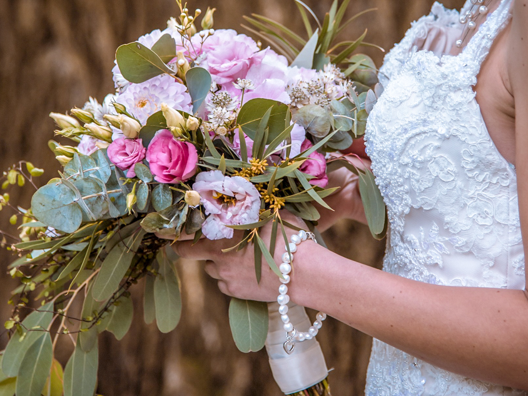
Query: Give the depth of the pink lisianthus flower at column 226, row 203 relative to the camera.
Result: Looks like 43.3 centimetres.
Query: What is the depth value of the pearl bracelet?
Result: That's 44.5 centimetres.
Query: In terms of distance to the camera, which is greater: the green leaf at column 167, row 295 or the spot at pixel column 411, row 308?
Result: The green leaf at column 167, row 295 is deeper.
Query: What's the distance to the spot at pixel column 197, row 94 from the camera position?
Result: About 44.1 centimetres from the camera.
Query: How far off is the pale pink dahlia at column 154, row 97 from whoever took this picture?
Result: Depth: 44.5 centimetres.
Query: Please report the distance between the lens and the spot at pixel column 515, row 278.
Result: The depth is 42.0 centimetres.
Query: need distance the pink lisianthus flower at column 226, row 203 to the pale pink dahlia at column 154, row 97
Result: That's roughly 10.2 centimetres.
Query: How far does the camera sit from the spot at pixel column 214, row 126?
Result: Its depth is about 43.7 centimetres.
